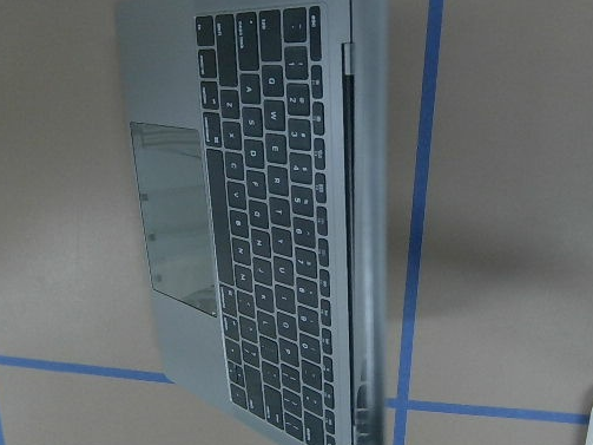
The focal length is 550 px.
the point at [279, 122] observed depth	0.301 metres
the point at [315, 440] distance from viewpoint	0.355 metres
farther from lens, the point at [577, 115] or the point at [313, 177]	The point at [577, 115]
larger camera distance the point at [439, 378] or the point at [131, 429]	The point at [131, 429]
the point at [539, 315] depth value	0.417 metres
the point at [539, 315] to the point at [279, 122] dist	0.262 metres
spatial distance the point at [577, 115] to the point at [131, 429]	0.467 metres
